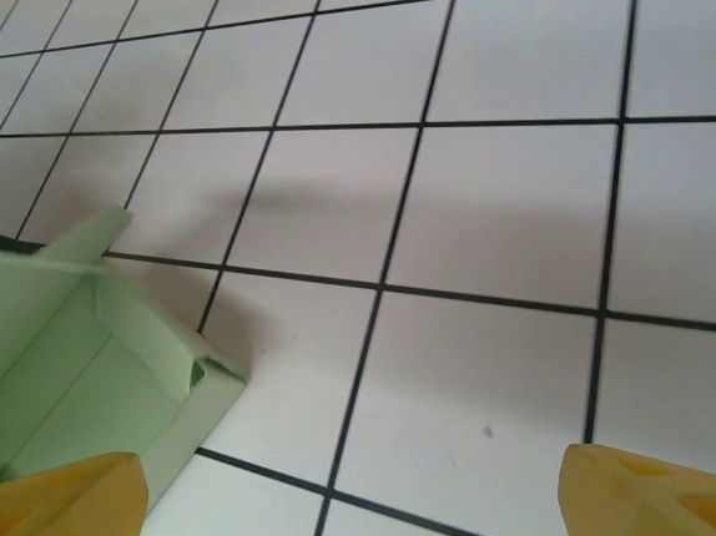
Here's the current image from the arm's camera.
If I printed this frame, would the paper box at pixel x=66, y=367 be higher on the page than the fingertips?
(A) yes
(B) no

(A)

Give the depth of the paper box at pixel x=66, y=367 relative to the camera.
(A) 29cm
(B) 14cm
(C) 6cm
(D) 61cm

(A)

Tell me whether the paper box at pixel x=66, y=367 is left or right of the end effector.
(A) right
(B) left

(B)

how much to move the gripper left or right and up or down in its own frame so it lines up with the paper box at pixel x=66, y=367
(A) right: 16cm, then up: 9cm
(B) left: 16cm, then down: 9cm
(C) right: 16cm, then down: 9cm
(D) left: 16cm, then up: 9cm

(B)

